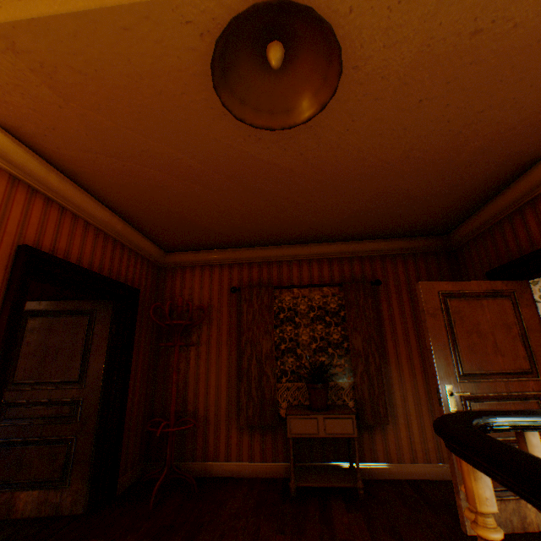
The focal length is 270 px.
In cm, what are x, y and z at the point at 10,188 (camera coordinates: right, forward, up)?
(-208, 216, 65)

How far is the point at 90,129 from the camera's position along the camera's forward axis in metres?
2.06

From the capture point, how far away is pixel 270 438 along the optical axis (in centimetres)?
367

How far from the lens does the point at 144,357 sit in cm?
391

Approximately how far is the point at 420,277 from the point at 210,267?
10.8ft

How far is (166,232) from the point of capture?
12.4 feet

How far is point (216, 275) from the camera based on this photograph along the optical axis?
4.42 metres

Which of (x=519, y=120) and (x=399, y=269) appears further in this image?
(x=399, y=269)

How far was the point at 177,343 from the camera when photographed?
352cm

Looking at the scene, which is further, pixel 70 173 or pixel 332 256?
pixel 332 256

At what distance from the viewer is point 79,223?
285 centimetres

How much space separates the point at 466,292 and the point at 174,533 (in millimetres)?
3739

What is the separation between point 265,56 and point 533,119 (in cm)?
228

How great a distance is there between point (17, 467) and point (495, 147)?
568 centimetres

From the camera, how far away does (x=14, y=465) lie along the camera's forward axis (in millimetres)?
2896

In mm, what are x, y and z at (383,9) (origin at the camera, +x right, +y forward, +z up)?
(577, 1383, 1333)

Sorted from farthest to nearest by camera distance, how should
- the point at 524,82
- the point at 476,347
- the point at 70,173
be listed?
the point at 476,347
the point at 70,173
the point at 524,82

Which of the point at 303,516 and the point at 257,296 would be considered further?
the point at 257,296

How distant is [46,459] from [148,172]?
3.25 metres

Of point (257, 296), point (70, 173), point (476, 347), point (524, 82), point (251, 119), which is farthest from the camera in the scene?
point (257, 296)

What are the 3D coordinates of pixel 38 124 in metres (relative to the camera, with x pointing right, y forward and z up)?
(-1.72, 2.00, 1.08)

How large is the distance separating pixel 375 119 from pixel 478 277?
283 cm

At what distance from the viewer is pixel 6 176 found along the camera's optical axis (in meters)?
2.13
